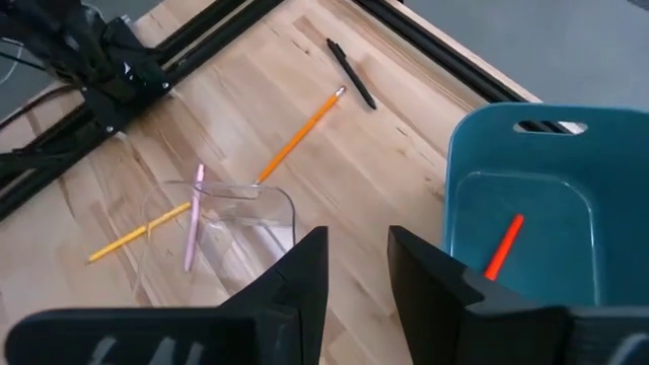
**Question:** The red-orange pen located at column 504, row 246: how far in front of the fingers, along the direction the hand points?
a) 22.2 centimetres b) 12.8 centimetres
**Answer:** a

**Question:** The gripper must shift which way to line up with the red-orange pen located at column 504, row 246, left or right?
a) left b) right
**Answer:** b

